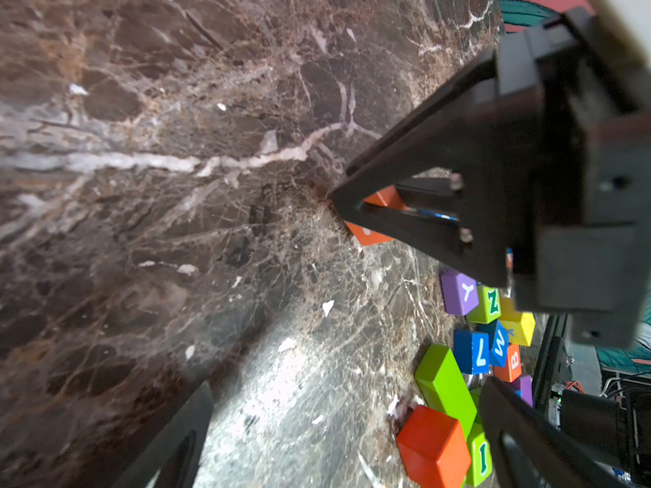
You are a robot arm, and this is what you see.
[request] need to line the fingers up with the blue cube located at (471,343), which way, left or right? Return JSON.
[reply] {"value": "right"}
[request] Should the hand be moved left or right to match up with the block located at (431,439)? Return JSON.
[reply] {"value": "right"}
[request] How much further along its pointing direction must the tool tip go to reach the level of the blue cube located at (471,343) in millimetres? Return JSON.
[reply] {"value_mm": 92}
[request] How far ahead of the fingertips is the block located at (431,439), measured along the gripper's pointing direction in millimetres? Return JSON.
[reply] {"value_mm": 29}
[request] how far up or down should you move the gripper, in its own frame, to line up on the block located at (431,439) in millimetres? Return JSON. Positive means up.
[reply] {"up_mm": -81}
